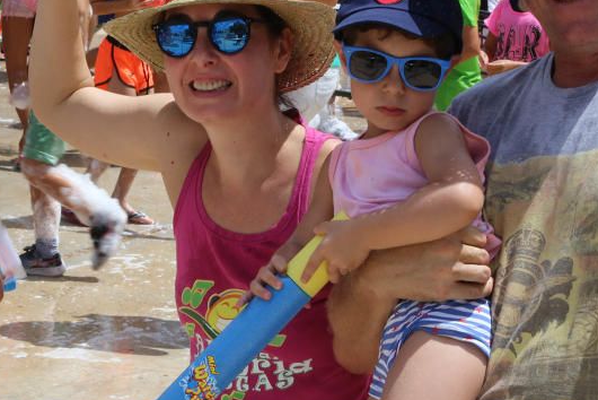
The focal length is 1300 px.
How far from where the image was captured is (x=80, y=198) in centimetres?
650

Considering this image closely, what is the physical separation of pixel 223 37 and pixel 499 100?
0.63 meters

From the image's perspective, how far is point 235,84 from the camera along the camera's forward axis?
2.77 metres

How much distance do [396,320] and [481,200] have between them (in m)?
0.28

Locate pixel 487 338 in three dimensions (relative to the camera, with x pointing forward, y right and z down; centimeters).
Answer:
(231, 33, 24)

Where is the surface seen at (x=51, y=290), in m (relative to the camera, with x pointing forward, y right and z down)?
(6.38, -1.21, 0.45)

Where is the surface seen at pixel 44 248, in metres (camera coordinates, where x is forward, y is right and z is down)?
(6.54, -1.28, 0.24)

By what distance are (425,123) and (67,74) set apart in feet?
3.36

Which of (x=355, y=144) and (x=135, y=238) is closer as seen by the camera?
(x=355, y=144)

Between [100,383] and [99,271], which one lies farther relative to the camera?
[99,271]

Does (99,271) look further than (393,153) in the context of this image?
Yes

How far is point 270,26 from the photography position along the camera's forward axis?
2887 millimetres

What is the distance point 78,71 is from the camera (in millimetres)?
3117

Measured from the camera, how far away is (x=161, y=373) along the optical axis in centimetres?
542

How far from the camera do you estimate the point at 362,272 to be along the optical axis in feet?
8.07

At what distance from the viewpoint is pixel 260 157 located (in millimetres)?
2822

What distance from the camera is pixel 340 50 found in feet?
8.96

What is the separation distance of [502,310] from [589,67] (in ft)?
1.54

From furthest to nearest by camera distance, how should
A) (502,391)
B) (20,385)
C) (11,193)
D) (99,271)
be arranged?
(11,193) > (99,271) > (20,385) > (502,391)

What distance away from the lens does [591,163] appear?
2.23 metres

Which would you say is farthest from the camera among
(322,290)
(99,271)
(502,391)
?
(99,271)

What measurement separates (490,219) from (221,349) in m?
0.55

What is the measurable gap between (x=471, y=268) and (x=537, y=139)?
0.26 m
